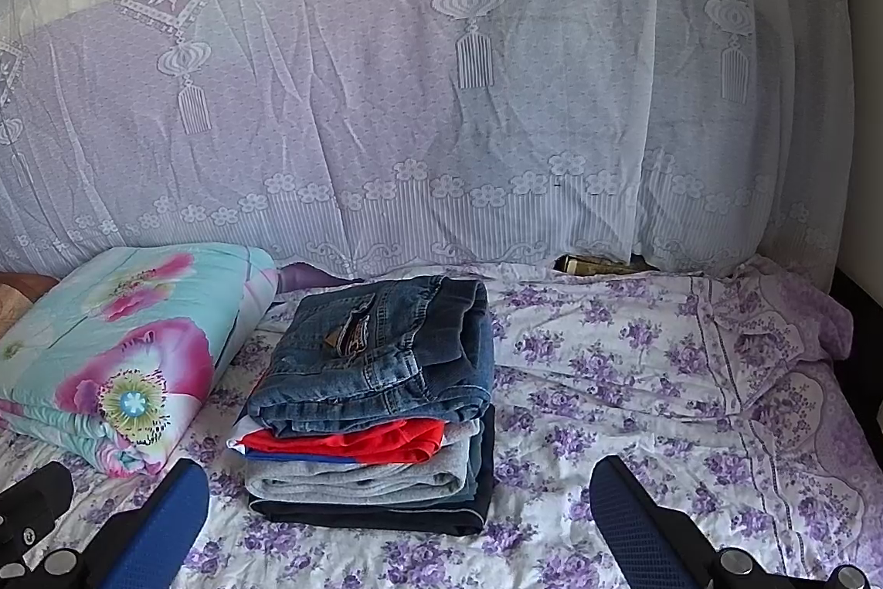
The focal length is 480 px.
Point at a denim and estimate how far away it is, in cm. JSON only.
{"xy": [365, 355], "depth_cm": 41.8}
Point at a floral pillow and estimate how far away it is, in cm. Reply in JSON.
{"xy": [112, 365], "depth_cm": 53.5}
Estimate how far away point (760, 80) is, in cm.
48.3
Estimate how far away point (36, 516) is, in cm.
10.2
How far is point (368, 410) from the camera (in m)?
0.415
